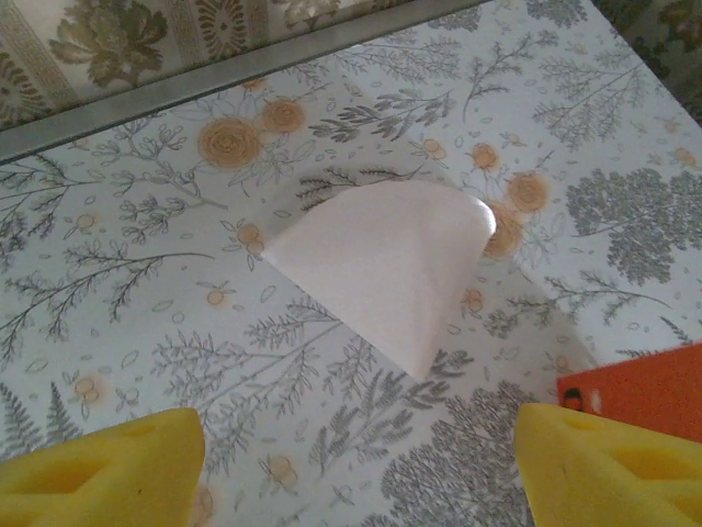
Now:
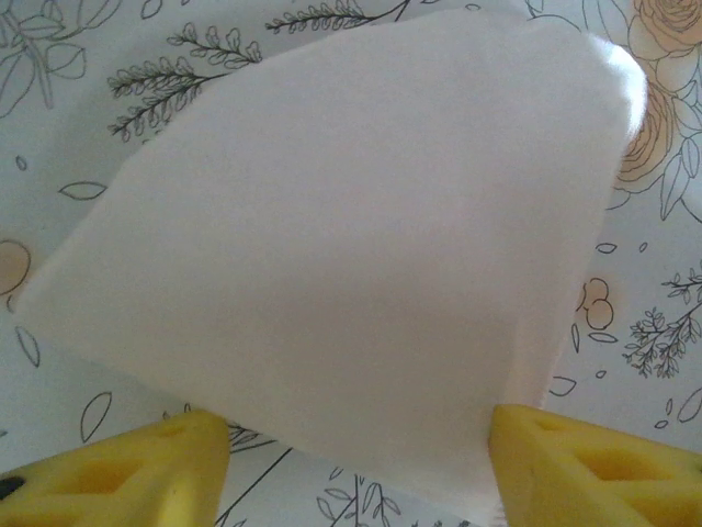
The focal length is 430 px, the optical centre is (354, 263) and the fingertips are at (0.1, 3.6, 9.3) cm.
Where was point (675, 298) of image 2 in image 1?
[510, 307]
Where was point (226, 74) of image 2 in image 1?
[341, 185]
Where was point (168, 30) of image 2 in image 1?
[323, 166]
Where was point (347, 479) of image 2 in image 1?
[357, 343]
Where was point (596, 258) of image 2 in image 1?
[476, 282]
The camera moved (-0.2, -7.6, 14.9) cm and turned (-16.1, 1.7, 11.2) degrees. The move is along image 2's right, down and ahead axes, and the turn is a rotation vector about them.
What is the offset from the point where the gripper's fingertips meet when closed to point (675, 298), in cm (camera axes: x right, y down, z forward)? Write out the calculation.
Same point in image 1: (510, 307)
Lens distortion: small
With the camera's turn undone = (510, 307) rotated by (16.1, -1.7, -11.2) degrees = (492, 156)
Disparity in x = 492 - 675 = -183 px
Pixels from centre = 492 - 354 = 138 px
Depth = (focal length · move right - pixels from centre · move ahead) / disparity = (430 · (-0.2) - 138 · 14.9) / (-183) = (-86 - 2056.2) / (-183) = -2142.2 / (-183) = 11.7 cm
Right of the camera ≈ 8.9 cm
Down from the camera ≈ 1.0 cm
Offset = (right, down, depth) - fingertips = (8.9, 1.0, 11.7) - (0.1, 3.6, 9.3) = (8.8, -2.6, 2.4) cm
Would closing now pinch that exact spot? no
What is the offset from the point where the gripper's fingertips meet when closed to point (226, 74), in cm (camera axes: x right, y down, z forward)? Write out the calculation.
Same point in image 1: (341, 185)
Lens distortion: small
With the camera's turn undone = (341, 185) rotated by (16.1, -1.7, -11.2) degrees = (297, 56)
Disparity in x = 297 - 226 = 71 px
Pixels from centre = 297 - 354 = -57 px
Depth = (focal length · move right - pixels from centre · move ahead) / disparity = (430 · (-0.2) - (-57) · 14.9) / 71 = (-86 - (-849.3)) / 71 = 763.3 / 71 = 10.8 cm
Right of the camera = (x - centre x) · depth / focal length = (226 - 354) · 10.8 / 430 = -3.2 cm
Down from the camera = (y - centre y) · depth / focal length = (74 - 263) · 10.8 / 430 = -4.7 cm
Offset = (right, down, depth) - fingertips = (-3.2, -4.7, 10.8) - (0.1, 3.6, 9.3) = (-3.3, -8.3, 1.5) cm
Would closing now pinch that exact spot? no
